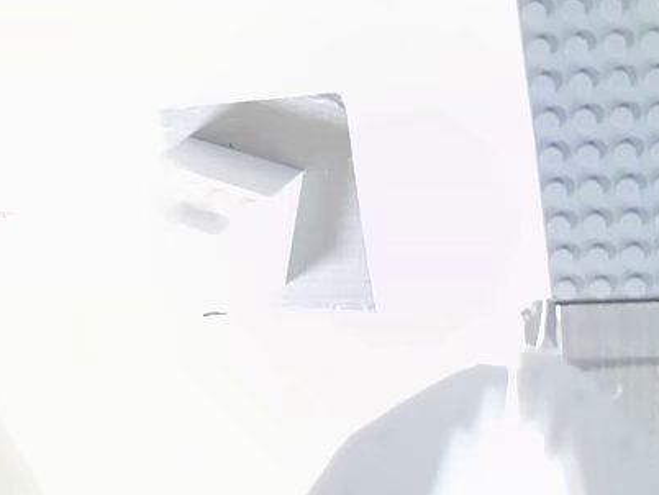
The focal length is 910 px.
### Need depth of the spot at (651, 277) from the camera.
19.5cm

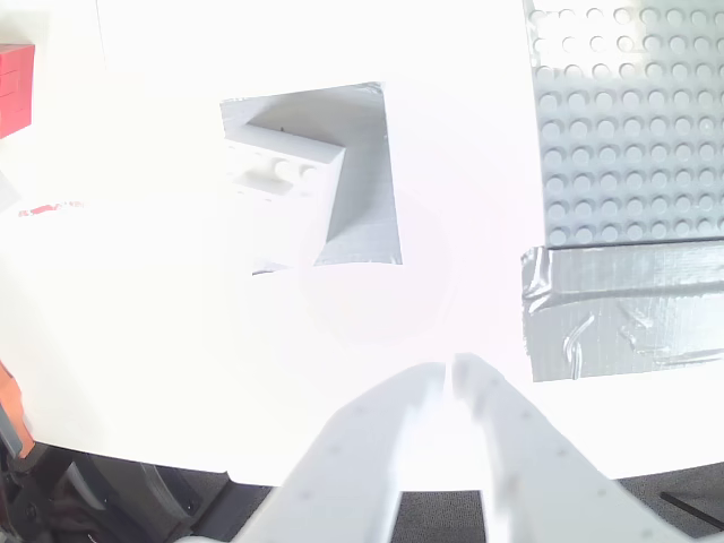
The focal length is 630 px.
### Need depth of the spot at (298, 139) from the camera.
18.0cm

